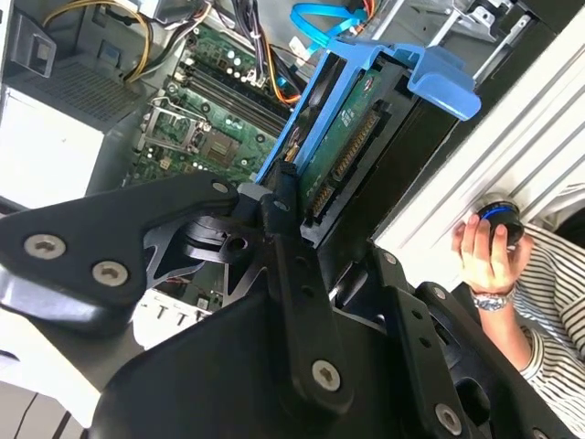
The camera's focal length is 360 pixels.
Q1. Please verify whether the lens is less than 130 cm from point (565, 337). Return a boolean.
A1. true

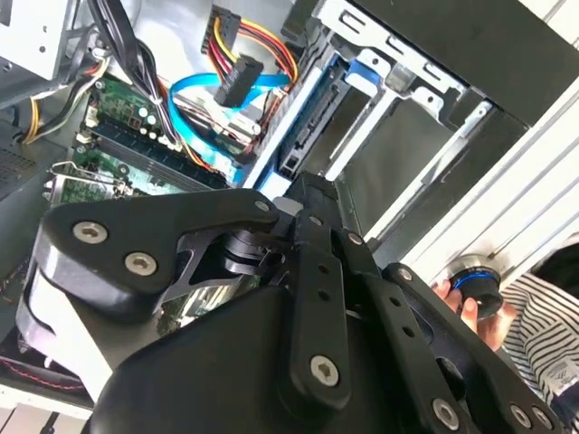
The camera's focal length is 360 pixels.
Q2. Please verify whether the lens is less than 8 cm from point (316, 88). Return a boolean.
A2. false

